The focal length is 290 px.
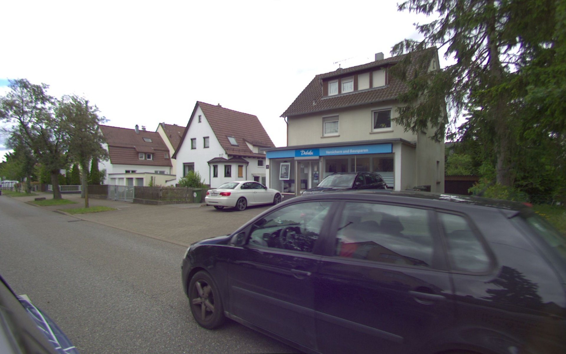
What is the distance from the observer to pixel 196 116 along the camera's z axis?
104ft

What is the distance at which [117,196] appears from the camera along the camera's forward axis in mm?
22783

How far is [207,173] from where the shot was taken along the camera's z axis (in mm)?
30548

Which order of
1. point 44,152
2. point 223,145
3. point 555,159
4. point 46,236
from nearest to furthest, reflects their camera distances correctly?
point 46,236 → point 555,159 → point 44,152 → point 223,145

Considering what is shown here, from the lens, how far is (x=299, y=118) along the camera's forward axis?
19987 mm

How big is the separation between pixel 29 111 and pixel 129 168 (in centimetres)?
2470

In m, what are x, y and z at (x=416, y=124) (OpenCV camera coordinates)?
(6.19, -2.23, 13.25)

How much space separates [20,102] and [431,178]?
96.1 ft

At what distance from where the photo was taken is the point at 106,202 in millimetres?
22660

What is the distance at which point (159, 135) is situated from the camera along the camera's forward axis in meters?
53.7

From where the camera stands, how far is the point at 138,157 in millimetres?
46953

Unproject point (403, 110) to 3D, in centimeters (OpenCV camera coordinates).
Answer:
(573, -293, 1354)

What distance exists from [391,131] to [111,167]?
4160cm

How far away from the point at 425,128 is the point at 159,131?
165 feet

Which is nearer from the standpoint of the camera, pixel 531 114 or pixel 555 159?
pixel 531 114

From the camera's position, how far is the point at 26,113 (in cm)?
2089

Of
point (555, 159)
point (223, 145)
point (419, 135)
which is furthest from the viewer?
point (223, 145)

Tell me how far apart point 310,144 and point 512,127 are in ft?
28.8

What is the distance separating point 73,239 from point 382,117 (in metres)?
17.7

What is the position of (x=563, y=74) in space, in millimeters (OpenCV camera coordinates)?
(4880, -1695, 5035)

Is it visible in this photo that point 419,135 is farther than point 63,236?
Yes

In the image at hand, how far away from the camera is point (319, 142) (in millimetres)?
18963

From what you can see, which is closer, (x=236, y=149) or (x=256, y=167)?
(x=236, y=149)
